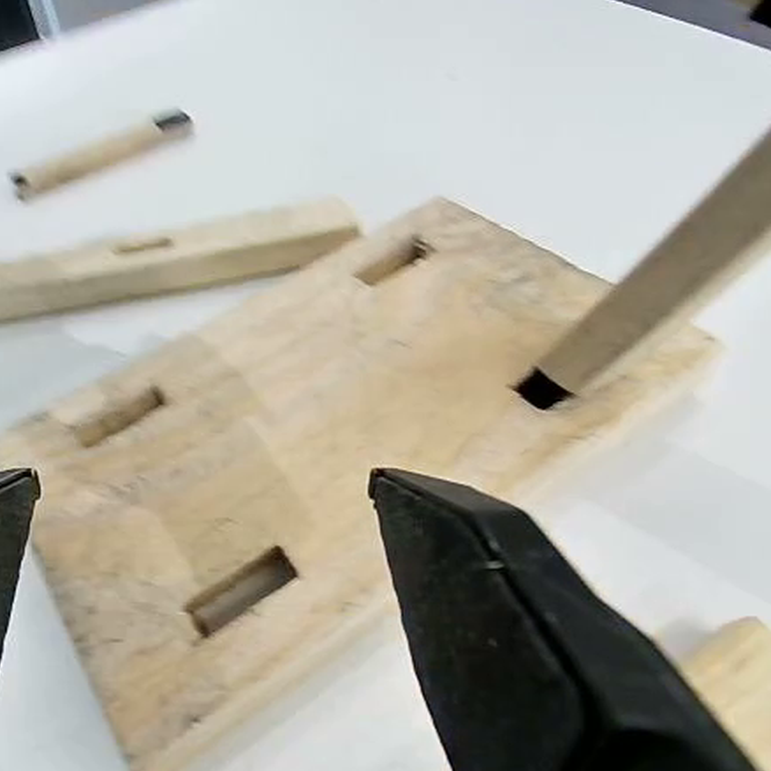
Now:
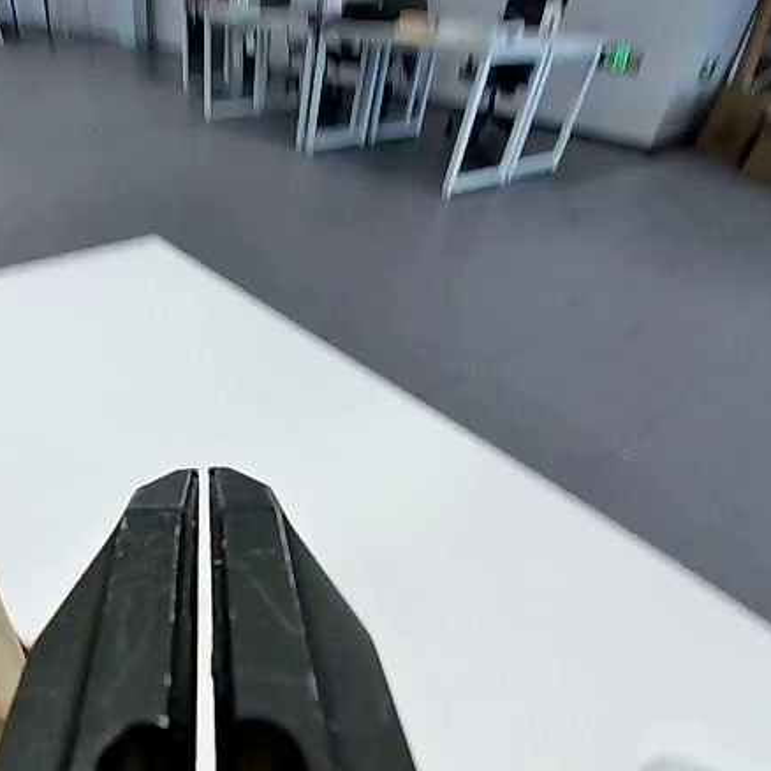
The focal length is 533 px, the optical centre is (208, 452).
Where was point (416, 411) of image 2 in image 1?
[700, 32]
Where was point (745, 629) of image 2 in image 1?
out of view
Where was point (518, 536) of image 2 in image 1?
out of view
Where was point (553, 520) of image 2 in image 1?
out of view
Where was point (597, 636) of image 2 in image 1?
out of view
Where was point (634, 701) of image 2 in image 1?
out of view
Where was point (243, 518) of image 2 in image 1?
on the gripper
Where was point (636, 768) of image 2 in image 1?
out of view
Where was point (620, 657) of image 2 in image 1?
out of view
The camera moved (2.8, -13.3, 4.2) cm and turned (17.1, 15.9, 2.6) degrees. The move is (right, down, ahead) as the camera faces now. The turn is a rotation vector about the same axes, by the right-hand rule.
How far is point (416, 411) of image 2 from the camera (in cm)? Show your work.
In image 1: (700, 32)
Lens distortion: too large to triangulate
Depth by eye: about 44.8 cm
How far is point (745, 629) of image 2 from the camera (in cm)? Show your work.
In image 1: out of view, so can't triangulate
Depth by eye: about 29.4 cm
